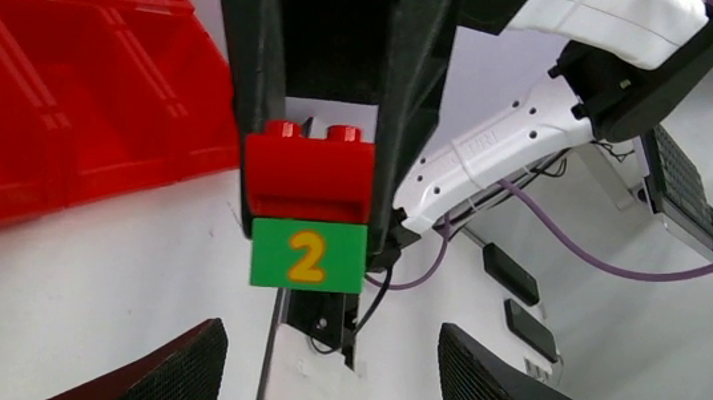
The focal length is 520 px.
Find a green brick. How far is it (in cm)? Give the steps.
Location: (326, 262)
Opposite edges: (251, 251), (364, 260)
Apparent span = sqrt((364 - 251)^2 + (260 - 251)^2) = 113 px
Actual span ≈ 3.1 cm
Distance = focal length * actual span / apparent span = 520 * 3.1 / 113 = 14.3 cm
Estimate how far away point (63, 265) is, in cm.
42.2
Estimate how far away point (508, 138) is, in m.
0.478
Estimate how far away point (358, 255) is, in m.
0.145
